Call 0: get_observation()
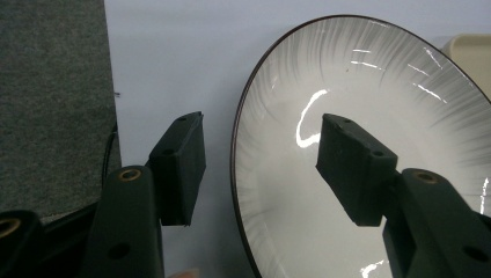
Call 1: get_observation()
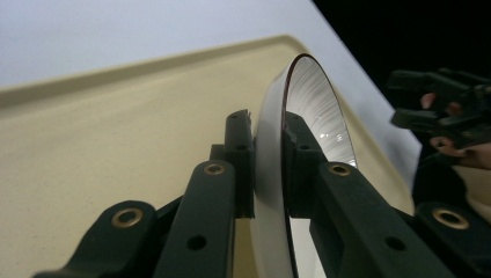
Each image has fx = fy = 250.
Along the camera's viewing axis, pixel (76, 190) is 124 millimeters out.
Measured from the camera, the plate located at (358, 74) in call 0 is 161 millimeters away.
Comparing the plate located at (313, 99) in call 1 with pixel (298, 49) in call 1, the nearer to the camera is the plate located at (313, 99) in call 1.
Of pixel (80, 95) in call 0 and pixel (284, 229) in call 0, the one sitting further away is pixel (80, 95) in call 0.
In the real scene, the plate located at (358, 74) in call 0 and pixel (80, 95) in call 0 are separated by 851 millimeters, point to point.
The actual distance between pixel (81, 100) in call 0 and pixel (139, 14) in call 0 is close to 778 millimeters.
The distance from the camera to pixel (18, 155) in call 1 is 117 millimeters.
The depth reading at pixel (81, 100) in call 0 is 770 millimeters.
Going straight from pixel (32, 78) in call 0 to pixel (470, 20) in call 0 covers 992 millimeters.
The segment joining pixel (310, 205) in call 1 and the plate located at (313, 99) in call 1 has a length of 131 millimeters.
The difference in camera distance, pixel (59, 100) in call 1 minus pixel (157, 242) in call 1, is 76 millimeters.
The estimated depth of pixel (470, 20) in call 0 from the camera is 244 millimeters.
